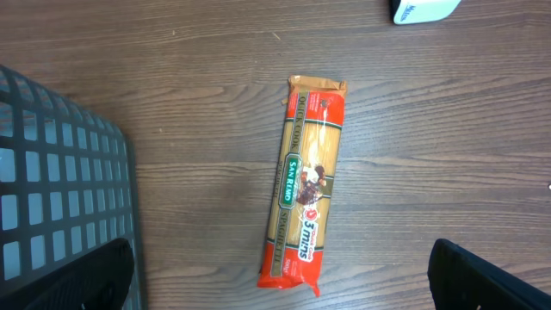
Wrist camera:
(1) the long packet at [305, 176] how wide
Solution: Roughly 8.3 cm.
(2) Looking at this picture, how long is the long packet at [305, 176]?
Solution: I'd put the long packet at [305, 176] at 31.3 cm.
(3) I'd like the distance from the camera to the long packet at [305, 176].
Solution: It's roughly 40.1 cm from the lens.
